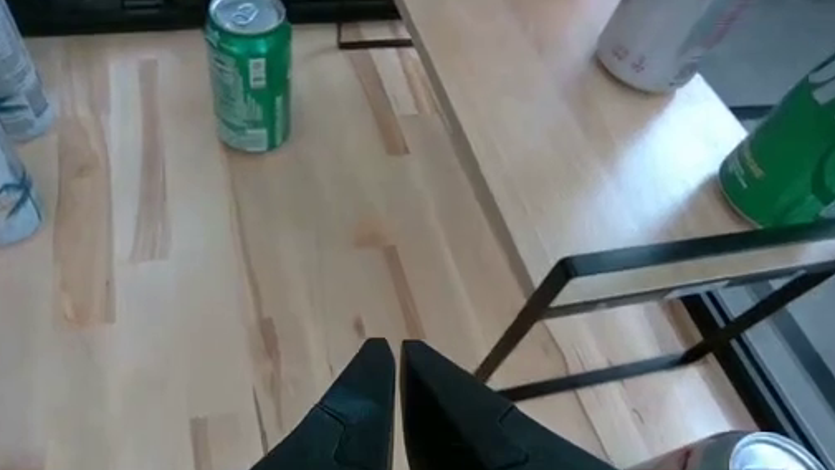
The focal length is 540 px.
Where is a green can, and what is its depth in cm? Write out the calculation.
Location: (250, 32)
Edge pixels: (210, 70), (290, 70)
Size in pixels = 290 - 210 = 80 px
Real size ≈ 6.0 cm
Depth = focal length × real size / size in pixels = 540 × 6.0 / 80 = 40.5 cm
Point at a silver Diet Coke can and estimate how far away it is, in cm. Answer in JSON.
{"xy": [673, 20], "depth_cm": 30.7}
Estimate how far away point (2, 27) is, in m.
0.381
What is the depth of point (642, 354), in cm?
41.8
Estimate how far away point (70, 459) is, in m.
0.331
